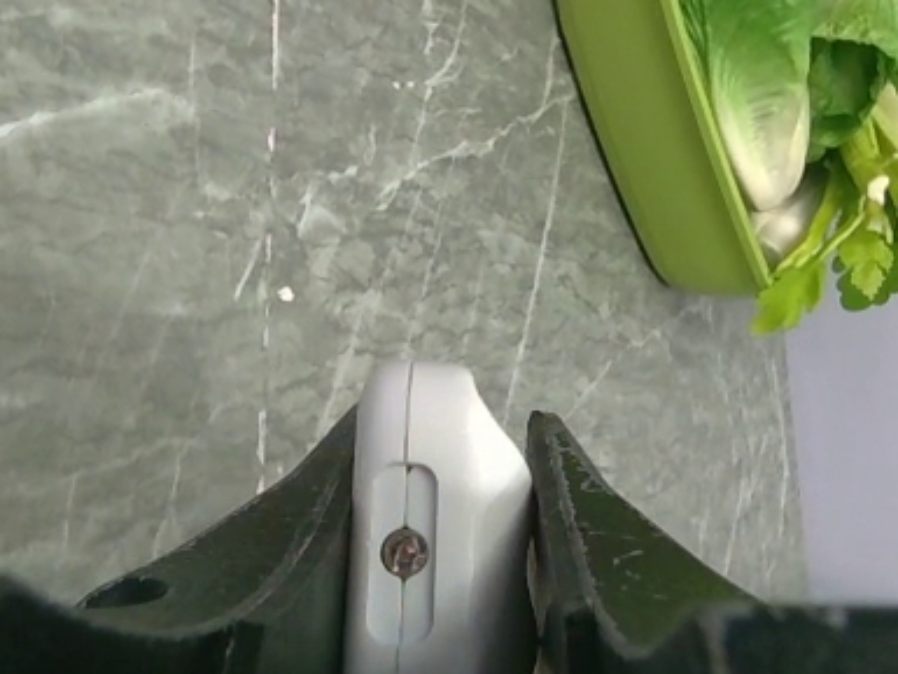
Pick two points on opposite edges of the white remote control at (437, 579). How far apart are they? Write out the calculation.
Real size ≈ 1.6 cm
Edge pixels: (348, 579), (525, 579)
Apparent size = 525 − 348 = 177 px
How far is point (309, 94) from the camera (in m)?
0.350
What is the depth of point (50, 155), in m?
0.257
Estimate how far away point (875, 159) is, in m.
0.533
